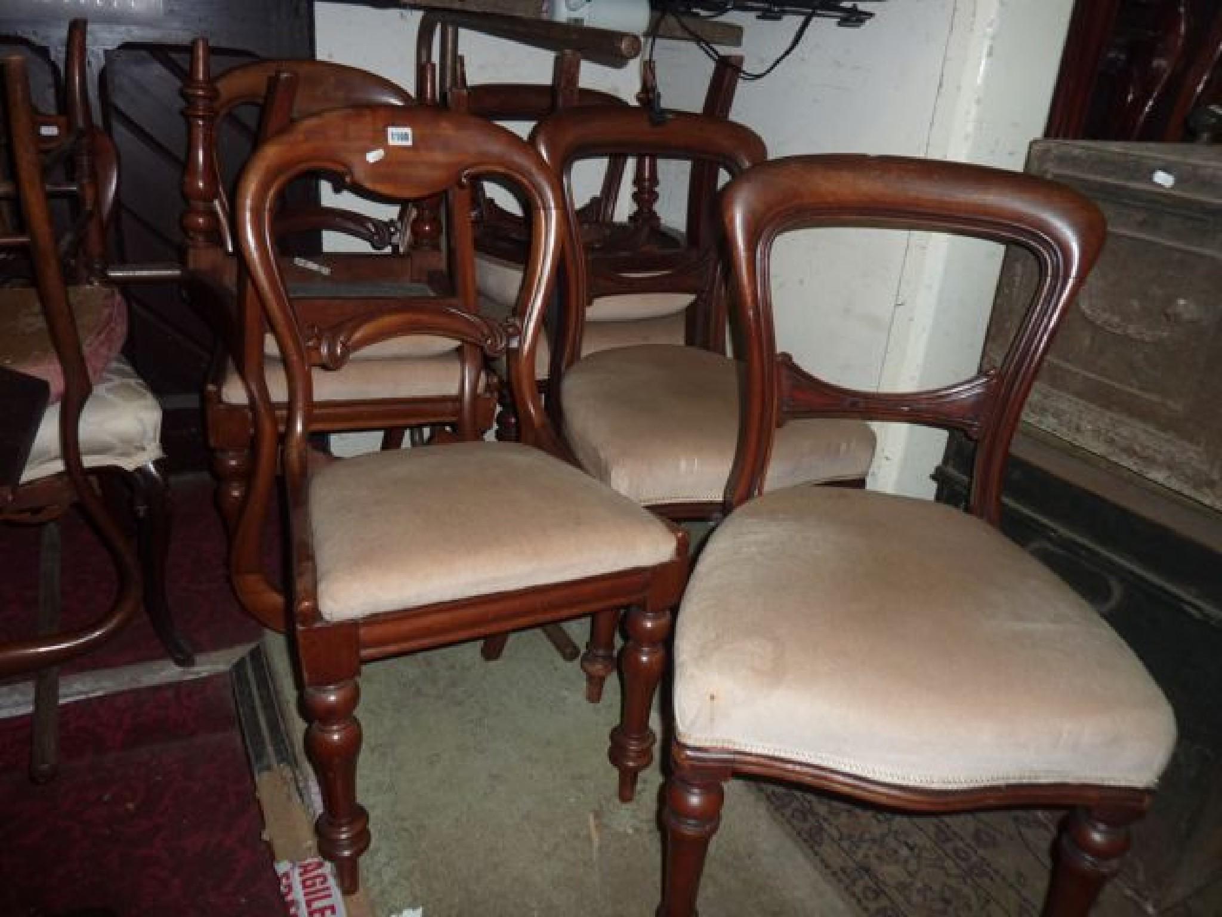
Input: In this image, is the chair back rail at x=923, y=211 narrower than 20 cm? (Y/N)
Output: N
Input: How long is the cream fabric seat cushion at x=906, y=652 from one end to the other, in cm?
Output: 44
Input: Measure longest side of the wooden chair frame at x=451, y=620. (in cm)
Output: 83
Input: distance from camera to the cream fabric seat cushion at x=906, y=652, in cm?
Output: 104
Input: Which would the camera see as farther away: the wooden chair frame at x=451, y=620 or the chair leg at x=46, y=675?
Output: chair leg
